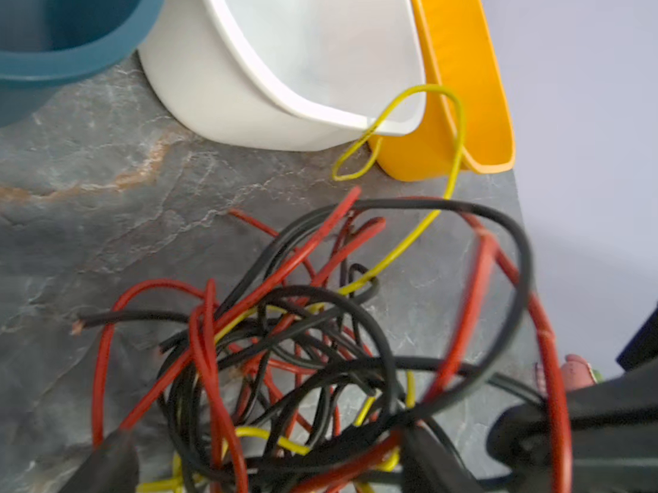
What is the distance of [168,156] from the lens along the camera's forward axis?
0.558 ft

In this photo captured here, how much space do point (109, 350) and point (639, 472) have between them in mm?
148

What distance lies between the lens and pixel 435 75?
0.260 meters

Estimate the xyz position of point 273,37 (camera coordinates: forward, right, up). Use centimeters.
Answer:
(23.9, -3.5, 12.1)

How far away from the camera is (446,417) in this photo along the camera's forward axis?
1.118 ft

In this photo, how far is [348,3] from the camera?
260 mm

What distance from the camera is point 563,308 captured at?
2.154 feet

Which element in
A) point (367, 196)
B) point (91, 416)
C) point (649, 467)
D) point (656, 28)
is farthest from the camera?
point (656, 28)

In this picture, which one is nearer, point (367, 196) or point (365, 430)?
point (365, 430)

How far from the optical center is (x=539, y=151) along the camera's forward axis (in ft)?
2.202

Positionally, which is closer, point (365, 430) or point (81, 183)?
point (365, 430)

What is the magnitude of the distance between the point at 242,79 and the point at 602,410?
0.130 metres

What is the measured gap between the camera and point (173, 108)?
16.2cm

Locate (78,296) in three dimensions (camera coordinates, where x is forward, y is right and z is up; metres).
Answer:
(0.132, -0.090, -0.017)

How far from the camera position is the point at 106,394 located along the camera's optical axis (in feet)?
0.443

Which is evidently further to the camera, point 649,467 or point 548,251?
point 548,251

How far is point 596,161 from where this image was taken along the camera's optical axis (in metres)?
0.638

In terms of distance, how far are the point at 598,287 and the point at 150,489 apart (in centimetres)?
65.8

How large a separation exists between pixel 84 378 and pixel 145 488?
45mm

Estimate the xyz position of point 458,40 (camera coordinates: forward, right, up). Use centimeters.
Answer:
(39.9, 11.9, 18.4)

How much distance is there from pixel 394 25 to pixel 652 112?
530 millimetres

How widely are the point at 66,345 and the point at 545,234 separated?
67.8 centimetres

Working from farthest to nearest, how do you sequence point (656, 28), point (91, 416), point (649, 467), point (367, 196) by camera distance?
1. point (656, 28)
2. point (367, 196)
3. point (91, 416)
4. point (649, 467)
